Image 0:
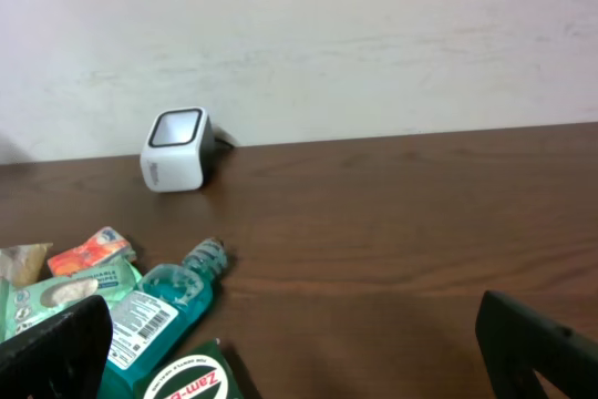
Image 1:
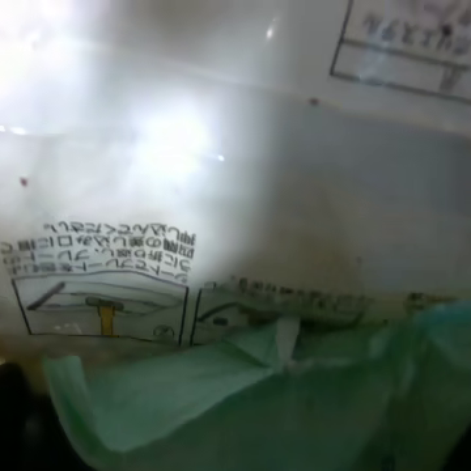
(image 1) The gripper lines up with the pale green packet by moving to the right.
